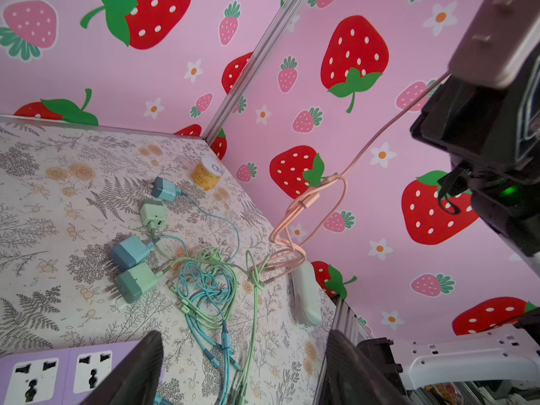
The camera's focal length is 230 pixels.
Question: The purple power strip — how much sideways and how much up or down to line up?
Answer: 18.1 cm to the left, then 15.7 cm down

